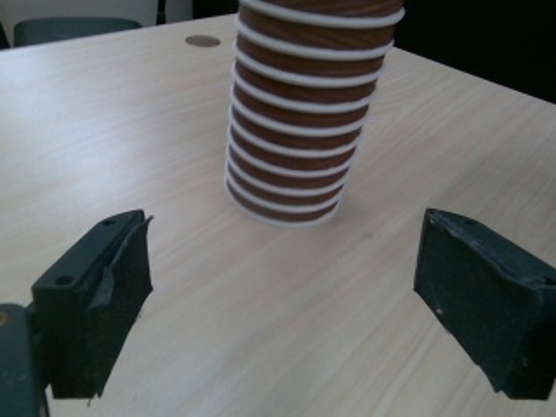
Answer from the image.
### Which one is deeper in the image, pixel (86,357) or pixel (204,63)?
pixel (204,63)

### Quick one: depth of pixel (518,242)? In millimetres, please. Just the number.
284

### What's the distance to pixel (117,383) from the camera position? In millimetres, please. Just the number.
166

